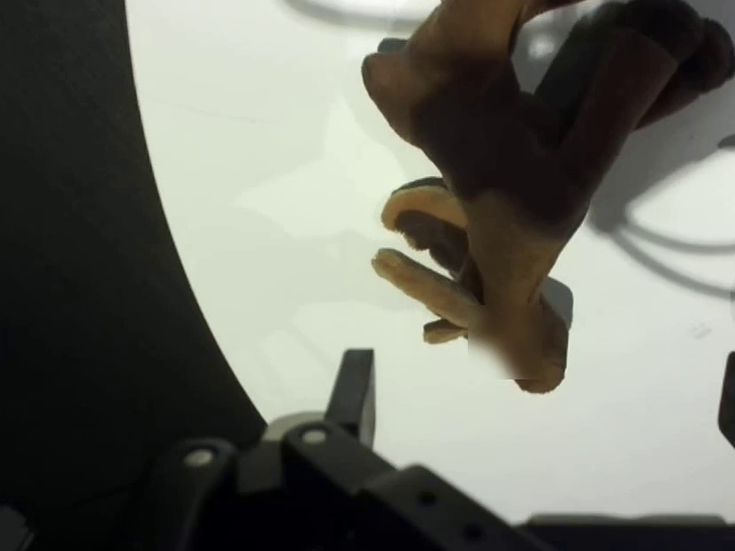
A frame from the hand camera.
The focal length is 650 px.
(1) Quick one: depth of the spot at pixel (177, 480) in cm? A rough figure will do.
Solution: 10 centimetres
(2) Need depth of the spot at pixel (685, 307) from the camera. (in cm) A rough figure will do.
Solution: 35 centimetres
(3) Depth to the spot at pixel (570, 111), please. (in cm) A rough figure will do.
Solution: 26 centimetres
